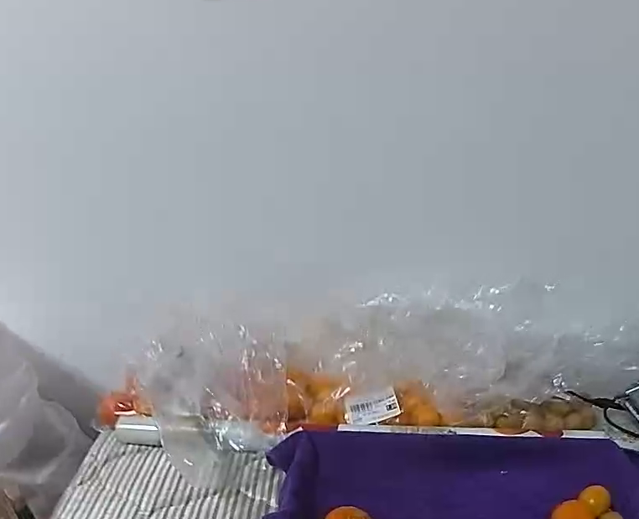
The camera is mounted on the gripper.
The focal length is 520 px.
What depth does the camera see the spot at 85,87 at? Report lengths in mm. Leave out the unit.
562

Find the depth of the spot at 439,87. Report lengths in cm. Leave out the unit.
55.0

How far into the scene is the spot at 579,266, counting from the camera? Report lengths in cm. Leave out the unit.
59.6

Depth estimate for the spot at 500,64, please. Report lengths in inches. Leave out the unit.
21.1

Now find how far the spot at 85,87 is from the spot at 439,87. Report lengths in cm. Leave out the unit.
41.1

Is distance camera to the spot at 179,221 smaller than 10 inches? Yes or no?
no

